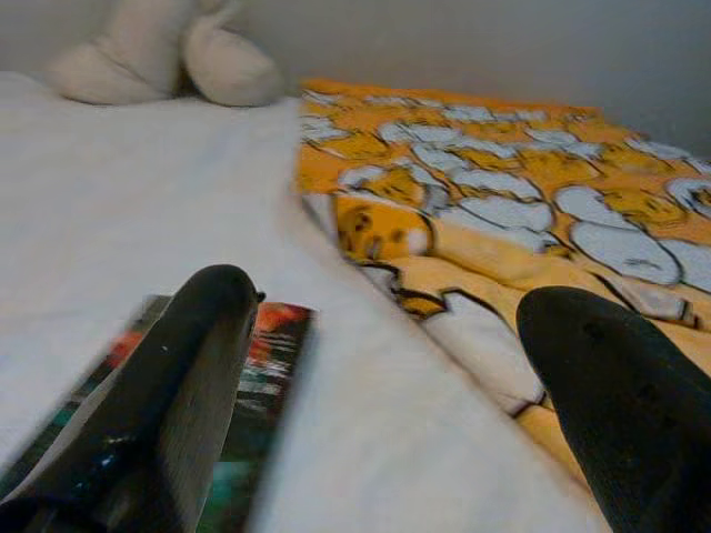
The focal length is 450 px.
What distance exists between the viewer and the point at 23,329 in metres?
0.338

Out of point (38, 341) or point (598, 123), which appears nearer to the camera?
point (38, 341)

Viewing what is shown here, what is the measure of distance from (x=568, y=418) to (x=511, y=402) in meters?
0.228

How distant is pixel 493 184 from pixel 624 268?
0.760 ft

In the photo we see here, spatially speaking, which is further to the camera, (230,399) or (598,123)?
(598,123)

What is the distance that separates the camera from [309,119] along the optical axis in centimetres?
88.9

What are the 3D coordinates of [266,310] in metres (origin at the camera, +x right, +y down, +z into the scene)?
(-0.071, 0.037, 0.361)

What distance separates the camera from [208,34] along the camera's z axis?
94.2 centimetres

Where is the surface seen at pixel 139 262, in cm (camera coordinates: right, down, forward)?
(-20.5, -0.2, 42.8)

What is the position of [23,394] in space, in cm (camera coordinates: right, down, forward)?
(-21.0, 8.2, 28.6)

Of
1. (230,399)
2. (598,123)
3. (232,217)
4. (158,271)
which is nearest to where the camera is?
(230,399)

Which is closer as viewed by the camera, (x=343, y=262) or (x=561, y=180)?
(x=343, y=262)

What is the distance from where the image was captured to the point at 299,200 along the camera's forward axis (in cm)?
57.1

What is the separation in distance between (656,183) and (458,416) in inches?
24.13

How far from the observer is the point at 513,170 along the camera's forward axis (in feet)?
2.338

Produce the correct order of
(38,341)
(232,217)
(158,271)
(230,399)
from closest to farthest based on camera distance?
(230,399), (38,341), (158,271), (232,217)

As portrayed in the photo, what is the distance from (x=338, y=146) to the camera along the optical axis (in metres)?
0.749

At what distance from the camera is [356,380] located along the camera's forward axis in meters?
0.319

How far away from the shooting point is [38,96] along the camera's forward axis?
959 millimetres

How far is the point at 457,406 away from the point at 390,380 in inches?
1.92

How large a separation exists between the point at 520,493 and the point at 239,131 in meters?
0.731

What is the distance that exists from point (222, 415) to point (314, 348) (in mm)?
263

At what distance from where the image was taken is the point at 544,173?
2.325 ft
